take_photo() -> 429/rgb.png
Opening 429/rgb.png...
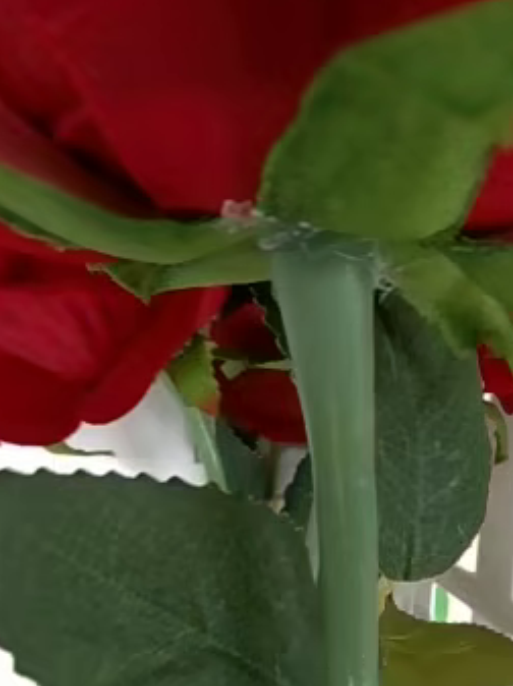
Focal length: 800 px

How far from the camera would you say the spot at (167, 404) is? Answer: 0.237 m
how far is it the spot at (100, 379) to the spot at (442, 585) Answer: 0.149 m
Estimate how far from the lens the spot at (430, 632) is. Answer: 0.247 m
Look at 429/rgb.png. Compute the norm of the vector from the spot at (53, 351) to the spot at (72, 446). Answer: 0.063 m
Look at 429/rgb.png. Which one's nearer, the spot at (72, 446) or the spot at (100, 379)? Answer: The spot at (100, 379)
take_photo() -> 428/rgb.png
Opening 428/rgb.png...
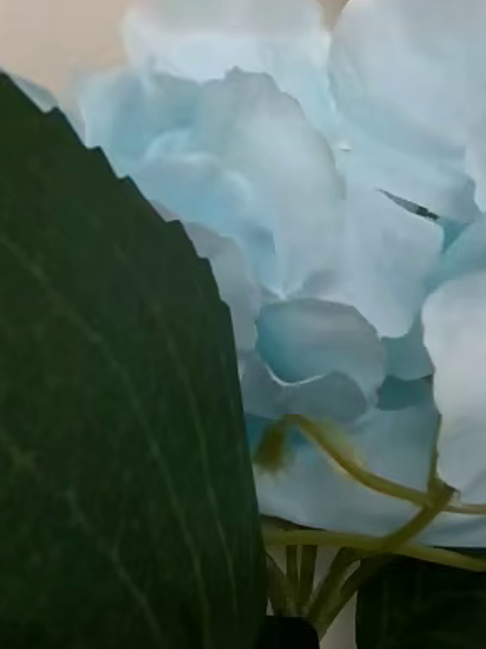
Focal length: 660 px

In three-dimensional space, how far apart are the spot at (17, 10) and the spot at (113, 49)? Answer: 0.020 m
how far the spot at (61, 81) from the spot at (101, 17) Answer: 0.018 m
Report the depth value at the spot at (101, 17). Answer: 0.136 m
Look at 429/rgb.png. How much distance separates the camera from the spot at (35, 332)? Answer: 0.170 m
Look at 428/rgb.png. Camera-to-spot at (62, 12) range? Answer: 0.133 m
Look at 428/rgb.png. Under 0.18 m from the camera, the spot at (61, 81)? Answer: Yep
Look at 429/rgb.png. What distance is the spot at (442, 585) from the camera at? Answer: 0.263 m
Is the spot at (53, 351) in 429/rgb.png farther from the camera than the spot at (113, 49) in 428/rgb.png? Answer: Yep
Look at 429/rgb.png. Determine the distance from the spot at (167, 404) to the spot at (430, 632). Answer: 0.111 m
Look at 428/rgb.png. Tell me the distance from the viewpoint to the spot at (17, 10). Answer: 0.130 m
